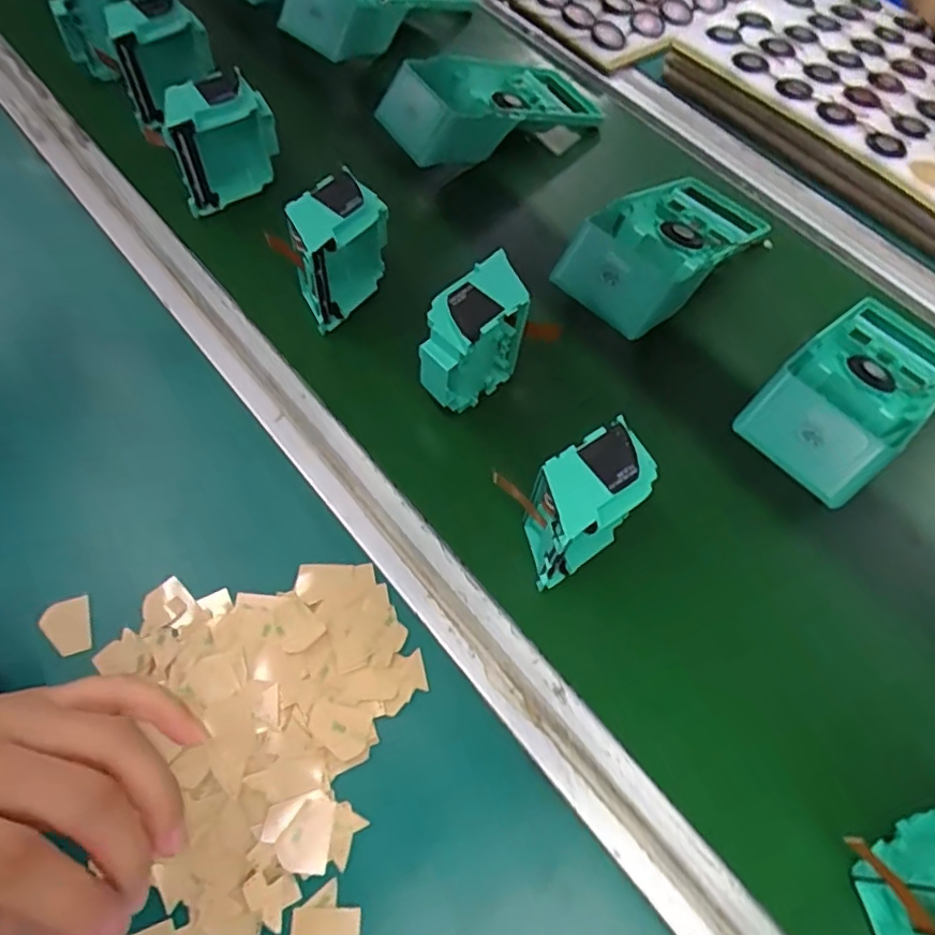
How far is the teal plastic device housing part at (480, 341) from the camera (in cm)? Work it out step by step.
Edges: (476, 263), (476, 405)
Actual span ≈ 8.7 cm
Span in the image = 405 - 263 = 142 px
Focal length ≈ 660 px
Depth = focal length * actual span / span in the image = 660 * 8.7 / 142 = 40.4 cm
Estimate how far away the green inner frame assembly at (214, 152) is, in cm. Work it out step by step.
Edges: (201, 79), (243, 200)
Actual span ≈ 9.2 cm
Span in the image = sqrt((243 - 201)^2 + (200 - 79)^2) = 128 px
Depth = focal length * actual span / span in the image = 660 * 9.2 / 128 = 47.4 cm
